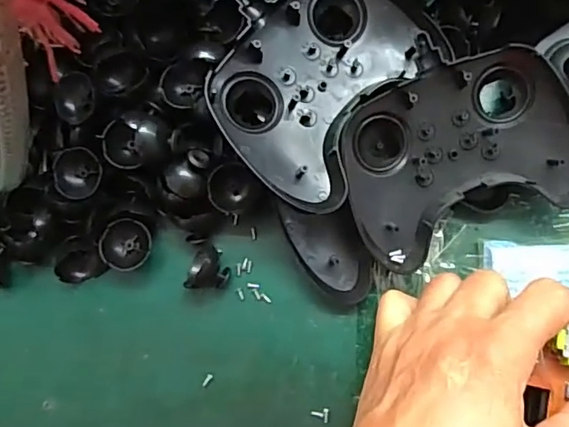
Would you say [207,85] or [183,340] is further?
[183,340]

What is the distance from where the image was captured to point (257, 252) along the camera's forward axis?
1.014 feet

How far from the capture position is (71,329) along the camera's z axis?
1.033ft

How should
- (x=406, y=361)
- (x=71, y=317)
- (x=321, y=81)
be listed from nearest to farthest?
(x=406, y=361) → (x=321, y=81) → (x=71, y=317)

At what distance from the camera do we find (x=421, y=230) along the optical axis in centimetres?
28.9

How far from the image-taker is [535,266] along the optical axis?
0.28m

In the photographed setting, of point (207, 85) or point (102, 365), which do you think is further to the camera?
point (102, 365)

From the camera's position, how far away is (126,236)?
0.990 ft

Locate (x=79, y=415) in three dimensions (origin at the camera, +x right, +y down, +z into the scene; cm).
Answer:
(-11.1, 10.9, 30.2)

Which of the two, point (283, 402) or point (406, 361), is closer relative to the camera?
point (406, 361)

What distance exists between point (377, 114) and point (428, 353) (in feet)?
0.40

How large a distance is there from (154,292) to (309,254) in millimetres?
91

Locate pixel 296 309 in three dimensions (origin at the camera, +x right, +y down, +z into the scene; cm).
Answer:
(0.7, 5.2, 30.3)

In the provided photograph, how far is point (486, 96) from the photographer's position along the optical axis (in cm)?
32.0

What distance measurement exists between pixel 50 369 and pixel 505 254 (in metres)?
0.26

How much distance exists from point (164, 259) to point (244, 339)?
64 millimetres

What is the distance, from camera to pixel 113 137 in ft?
0.95

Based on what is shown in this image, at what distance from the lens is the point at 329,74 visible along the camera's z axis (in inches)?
11.31

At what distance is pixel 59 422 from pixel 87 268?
0.272 feet

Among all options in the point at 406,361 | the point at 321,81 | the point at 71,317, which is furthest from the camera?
the point at 71,317

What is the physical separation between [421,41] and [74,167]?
193 millimetres

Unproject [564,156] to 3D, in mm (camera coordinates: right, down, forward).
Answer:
(147, -30, 282)

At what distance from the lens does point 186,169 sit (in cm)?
29.4
